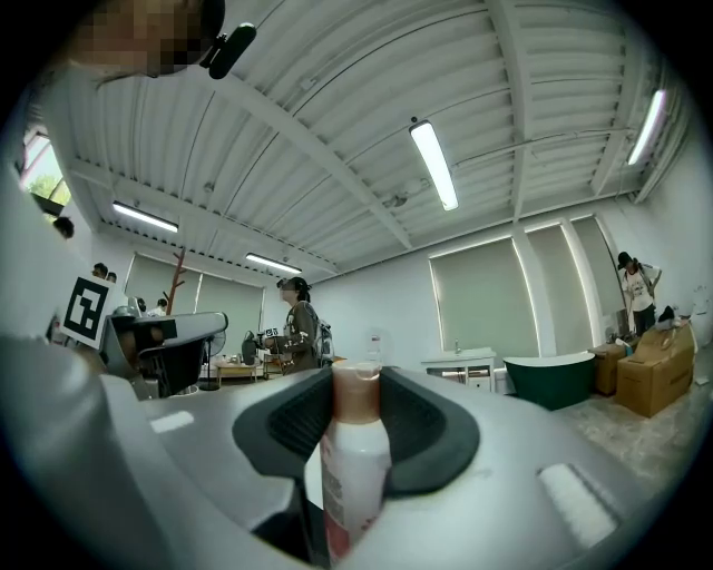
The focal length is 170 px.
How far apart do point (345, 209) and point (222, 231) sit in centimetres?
197.5

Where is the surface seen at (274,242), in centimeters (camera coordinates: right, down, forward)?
(-148.7, -76.7, 283.2)

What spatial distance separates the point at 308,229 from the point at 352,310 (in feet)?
6.531

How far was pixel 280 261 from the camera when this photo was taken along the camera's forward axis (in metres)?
3.708

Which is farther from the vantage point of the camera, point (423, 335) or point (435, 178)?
point (423, 335)

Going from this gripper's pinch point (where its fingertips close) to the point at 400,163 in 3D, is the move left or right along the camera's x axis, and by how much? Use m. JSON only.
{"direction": "right", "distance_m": 0.490}

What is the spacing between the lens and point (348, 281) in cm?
403.7

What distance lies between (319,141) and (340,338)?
3626mm

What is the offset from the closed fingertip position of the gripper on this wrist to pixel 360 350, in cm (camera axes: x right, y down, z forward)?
(9.3, 134.7, 331.1)

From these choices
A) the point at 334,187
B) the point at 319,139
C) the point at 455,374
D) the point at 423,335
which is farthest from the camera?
the point at 423,335

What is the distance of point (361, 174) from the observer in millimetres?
1721

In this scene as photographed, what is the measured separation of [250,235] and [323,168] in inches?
67.52

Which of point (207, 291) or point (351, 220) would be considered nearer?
point (351, 220)

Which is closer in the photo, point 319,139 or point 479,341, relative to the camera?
point 319,139

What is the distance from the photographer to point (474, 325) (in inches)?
93.28

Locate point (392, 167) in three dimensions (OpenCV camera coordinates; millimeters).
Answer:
(407, -1309, 1637)

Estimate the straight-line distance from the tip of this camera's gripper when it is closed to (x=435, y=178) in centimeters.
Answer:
185.6

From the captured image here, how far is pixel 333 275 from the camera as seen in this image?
423.5cm

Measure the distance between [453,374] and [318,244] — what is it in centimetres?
328.0

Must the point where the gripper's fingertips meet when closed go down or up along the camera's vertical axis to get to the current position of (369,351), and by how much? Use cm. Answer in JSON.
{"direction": "down", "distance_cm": 121.1}

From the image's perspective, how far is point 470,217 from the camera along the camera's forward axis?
2388mm

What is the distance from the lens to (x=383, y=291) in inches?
135.04

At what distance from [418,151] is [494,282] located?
2.278 m

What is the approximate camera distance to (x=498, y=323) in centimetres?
214.3

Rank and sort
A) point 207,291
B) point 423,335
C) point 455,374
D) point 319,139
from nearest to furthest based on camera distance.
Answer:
point 319,139 < point 455,374 < point 423,335 < point 207,291

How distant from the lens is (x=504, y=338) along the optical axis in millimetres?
2036

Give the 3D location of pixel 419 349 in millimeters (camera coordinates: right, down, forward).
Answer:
(1116, 1149, 2760)
